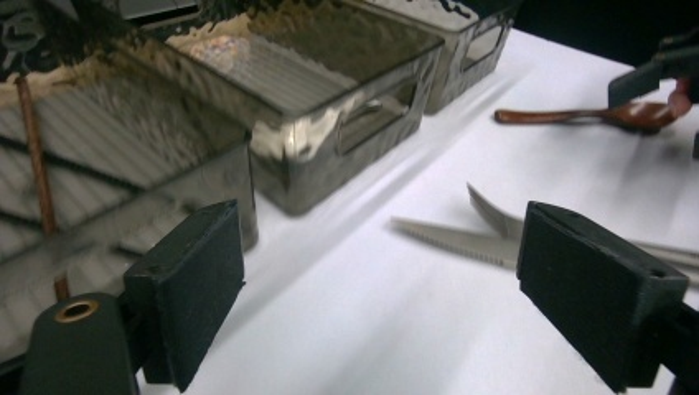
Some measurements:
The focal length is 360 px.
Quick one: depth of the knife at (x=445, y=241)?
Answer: 218 millimetres
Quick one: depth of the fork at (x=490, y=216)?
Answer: 230 millimetres
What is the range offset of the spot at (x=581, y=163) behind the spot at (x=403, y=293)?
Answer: 99 millimetres
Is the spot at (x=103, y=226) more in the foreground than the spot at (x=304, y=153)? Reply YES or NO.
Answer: YES
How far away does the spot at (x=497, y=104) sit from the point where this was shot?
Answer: 350 millimetres
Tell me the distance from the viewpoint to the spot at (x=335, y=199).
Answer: 242 millimetres
